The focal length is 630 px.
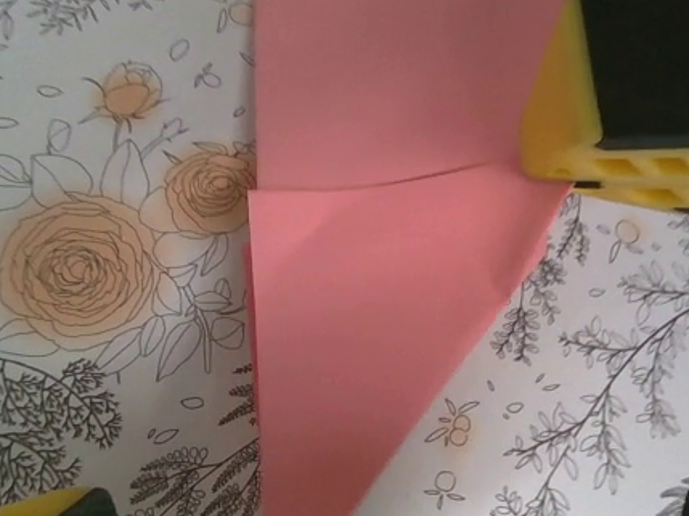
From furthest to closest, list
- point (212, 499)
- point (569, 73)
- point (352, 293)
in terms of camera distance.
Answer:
point (352, 293) > point (212, 499) > point (569, 73)

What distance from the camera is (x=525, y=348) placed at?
7.39 inches

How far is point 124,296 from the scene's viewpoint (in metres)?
0.17

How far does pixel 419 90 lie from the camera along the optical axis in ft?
0.68

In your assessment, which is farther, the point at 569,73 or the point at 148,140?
the point at 148,140

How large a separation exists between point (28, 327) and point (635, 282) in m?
0.18

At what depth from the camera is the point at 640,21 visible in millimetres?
113

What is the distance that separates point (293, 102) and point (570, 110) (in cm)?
10.0

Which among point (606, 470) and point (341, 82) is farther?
point (341, 82)

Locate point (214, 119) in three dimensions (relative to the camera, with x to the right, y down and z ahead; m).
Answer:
(-0.039, -0.042, 0.194)

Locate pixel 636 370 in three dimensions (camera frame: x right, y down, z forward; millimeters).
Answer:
(94, 36, 193)

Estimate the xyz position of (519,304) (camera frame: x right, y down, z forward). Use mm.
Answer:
(55, 15, 193)

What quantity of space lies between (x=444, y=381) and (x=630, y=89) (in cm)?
9.4

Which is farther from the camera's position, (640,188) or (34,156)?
(34,156)

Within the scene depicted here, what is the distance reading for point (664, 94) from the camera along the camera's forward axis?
10.7 cm

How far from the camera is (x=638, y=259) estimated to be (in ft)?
0.69

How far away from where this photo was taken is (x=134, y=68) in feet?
0.64

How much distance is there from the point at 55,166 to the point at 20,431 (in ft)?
0.23

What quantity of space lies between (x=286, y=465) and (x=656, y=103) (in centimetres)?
11.6

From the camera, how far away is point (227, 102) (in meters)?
0.20

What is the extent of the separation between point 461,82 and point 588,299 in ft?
0.28

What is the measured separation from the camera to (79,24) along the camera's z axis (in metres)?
0.20

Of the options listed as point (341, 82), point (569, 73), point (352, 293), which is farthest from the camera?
point (341, 82)
